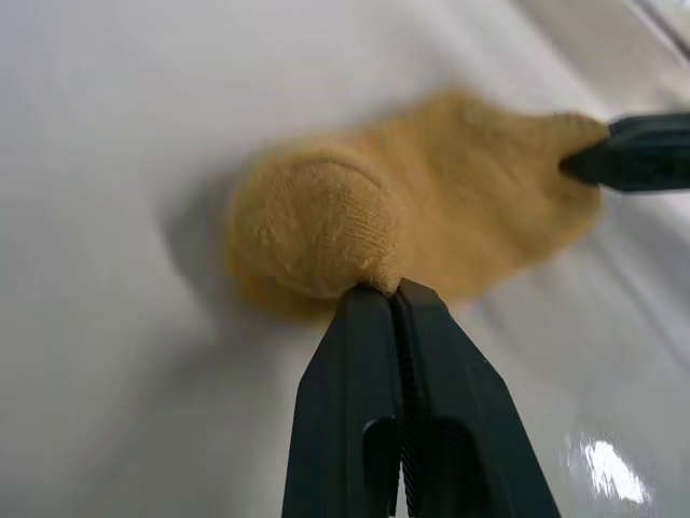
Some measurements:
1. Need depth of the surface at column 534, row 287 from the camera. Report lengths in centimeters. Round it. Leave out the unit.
18
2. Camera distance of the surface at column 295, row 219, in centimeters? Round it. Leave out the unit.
9
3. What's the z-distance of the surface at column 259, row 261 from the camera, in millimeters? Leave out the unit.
100
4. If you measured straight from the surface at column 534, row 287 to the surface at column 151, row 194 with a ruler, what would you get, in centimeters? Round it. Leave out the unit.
16
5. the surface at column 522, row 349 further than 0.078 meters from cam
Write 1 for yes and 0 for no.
1
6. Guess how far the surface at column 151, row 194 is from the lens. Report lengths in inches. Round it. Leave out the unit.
5
